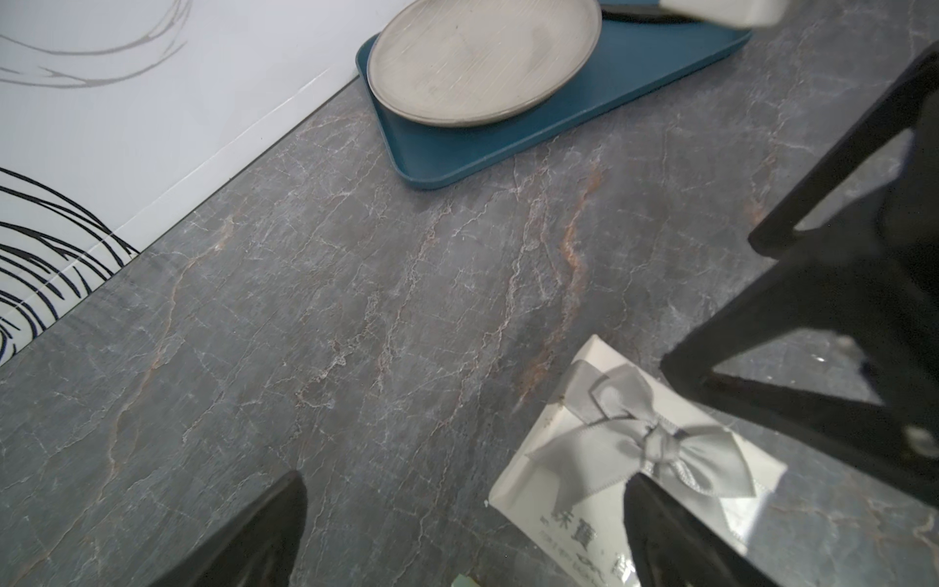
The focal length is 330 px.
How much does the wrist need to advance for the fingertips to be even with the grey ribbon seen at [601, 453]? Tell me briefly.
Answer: It's 0.018 meters.
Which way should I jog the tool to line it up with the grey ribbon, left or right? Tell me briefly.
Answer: For the grey ribbon, it's right.
